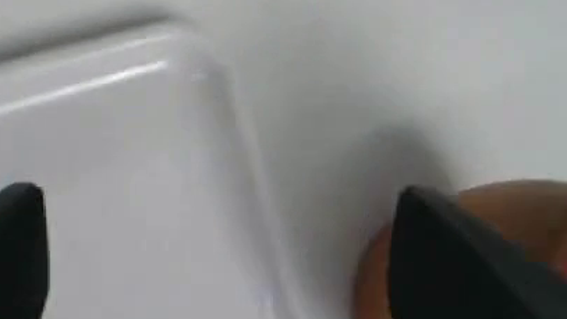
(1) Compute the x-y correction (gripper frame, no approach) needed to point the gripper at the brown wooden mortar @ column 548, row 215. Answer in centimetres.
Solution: right 11.5 centimetres, down 5.4 centimetres
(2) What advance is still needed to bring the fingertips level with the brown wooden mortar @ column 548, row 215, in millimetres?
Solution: around 104 millimetres
